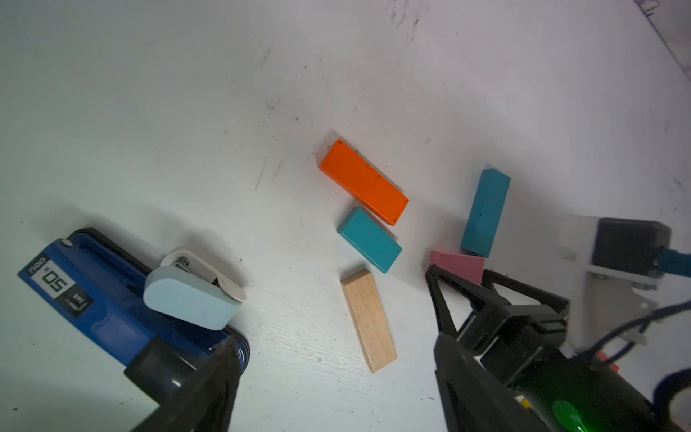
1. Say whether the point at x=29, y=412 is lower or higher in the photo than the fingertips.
lower
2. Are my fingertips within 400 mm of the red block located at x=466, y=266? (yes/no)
yes
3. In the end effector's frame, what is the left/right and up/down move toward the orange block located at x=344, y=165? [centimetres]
right: 0.2 cm, then up: 2.6 cm
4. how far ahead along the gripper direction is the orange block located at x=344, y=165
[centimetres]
~14.9 cm
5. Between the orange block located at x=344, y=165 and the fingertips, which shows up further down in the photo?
the fingertips
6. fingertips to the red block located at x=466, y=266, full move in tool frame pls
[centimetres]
right: 13.3 cm, then down: 7.6 cm, then forward: 14.4 cm
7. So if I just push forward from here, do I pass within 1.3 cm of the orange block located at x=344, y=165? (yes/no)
no
